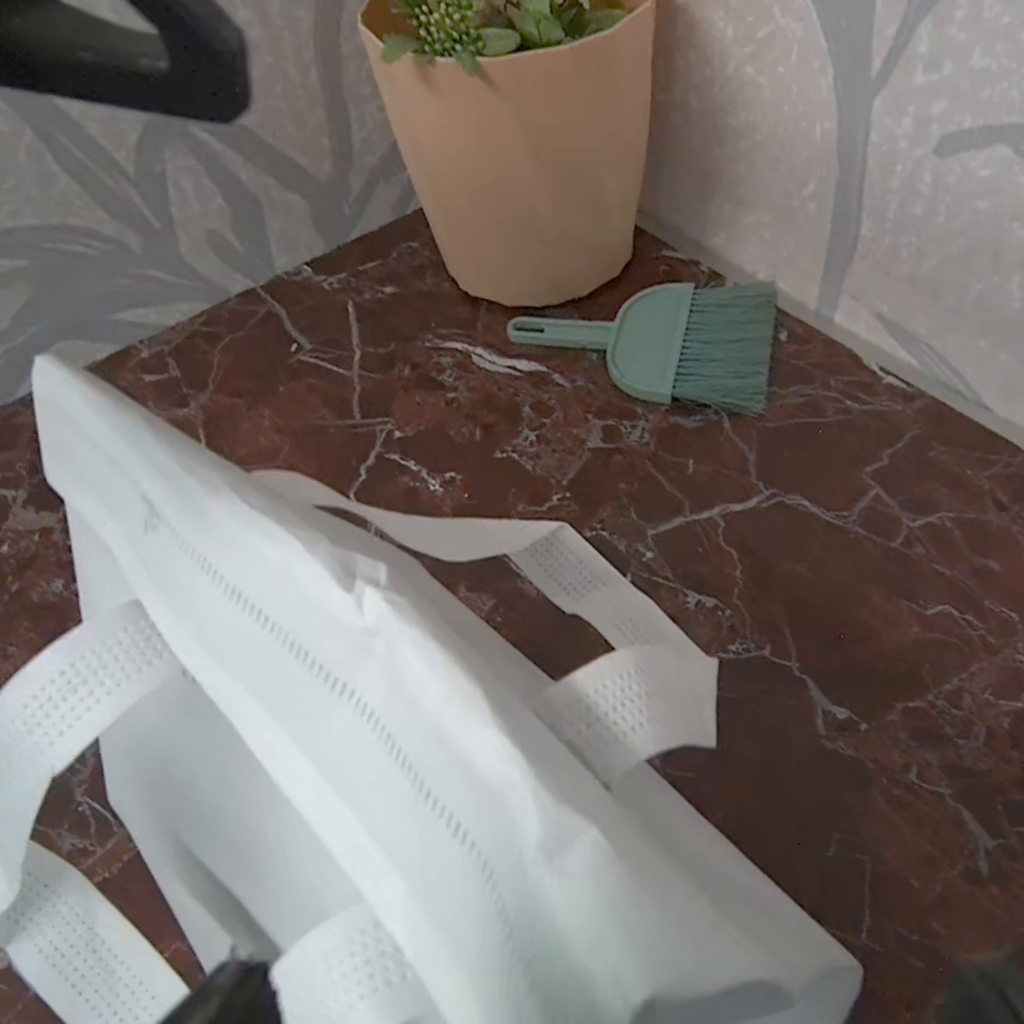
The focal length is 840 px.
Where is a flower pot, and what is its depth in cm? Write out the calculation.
Location: (523, 140)
Edges: (402, 155), (648, 129)
Span in the image = √((648 - 402)² + (155 - 129)²) = 247 px
Physical span ≈ 16.9 cm
Distance from the camera = focal length × physical span / span in the image = 840 × 16.9 / 247 = 57.5 cm
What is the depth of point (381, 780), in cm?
16.1
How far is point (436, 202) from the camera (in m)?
0.60
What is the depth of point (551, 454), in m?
0.55
